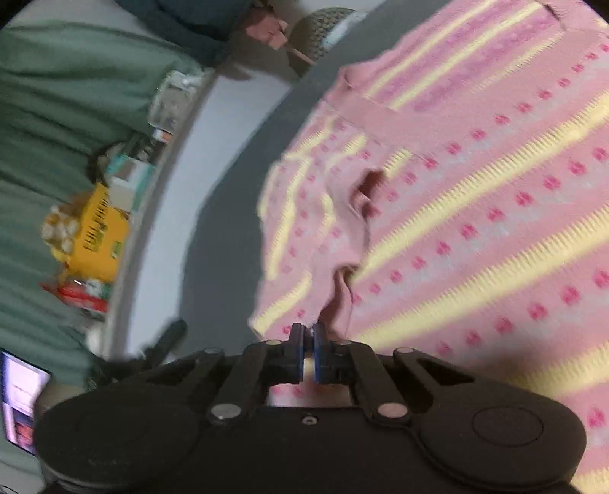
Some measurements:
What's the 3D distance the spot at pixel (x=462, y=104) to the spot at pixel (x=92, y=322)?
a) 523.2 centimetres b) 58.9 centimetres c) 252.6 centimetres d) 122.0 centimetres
d
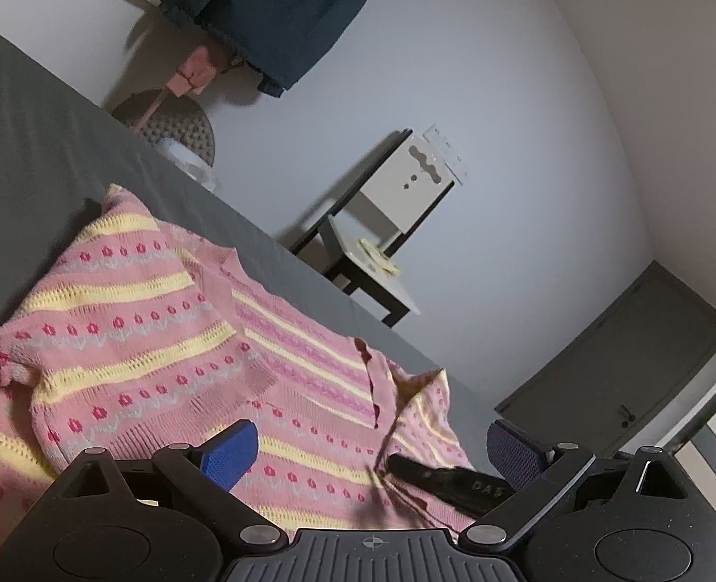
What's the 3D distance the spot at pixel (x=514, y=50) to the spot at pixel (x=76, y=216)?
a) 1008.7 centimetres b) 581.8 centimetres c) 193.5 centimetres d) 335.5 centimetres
c
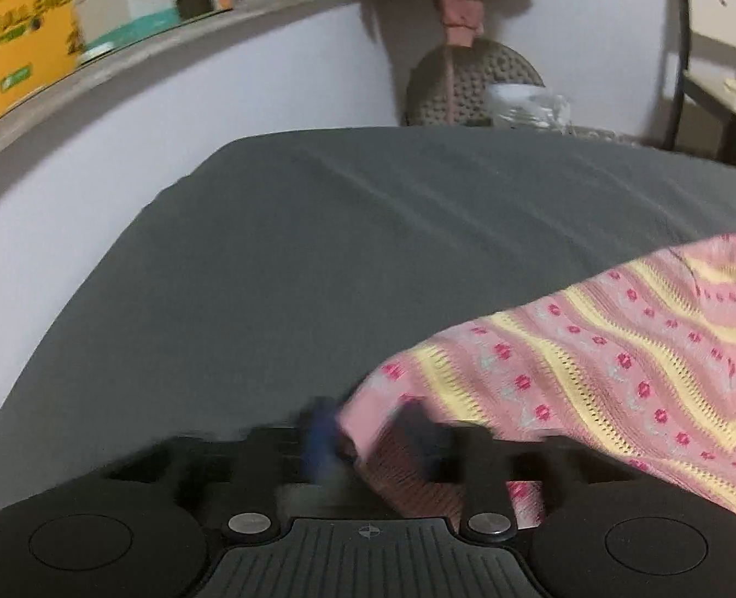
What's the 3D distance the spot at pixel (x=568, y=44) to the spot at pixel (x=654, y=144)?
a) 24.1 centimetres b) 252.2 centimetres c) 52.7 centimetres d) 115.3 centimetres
c
